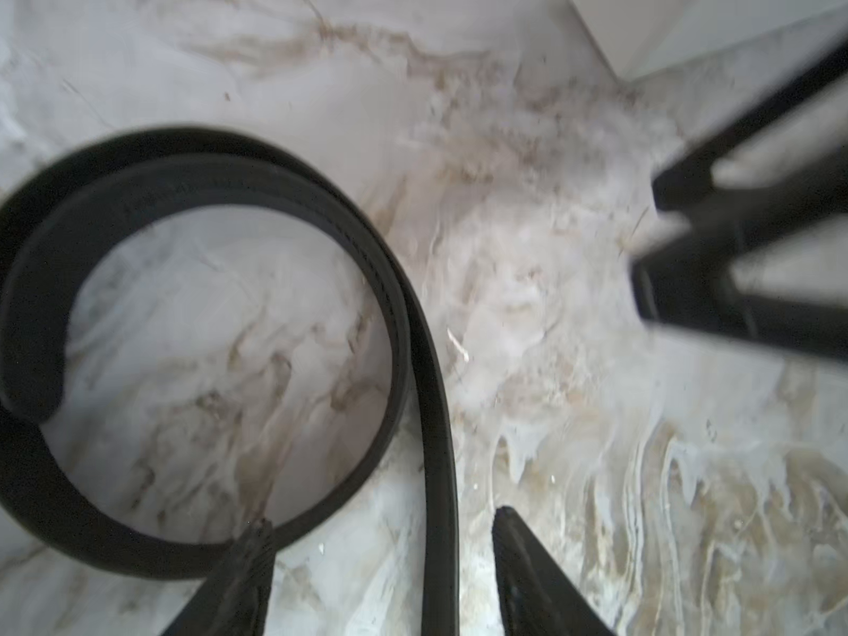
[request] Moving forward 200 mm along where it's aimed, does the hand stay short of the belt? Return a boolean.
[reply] false
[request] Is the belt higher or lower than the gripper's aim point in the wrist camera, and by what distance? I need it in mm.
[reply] up: 74 mm
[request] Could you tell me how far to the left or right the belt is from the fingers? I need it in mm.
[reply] left: 100 mm
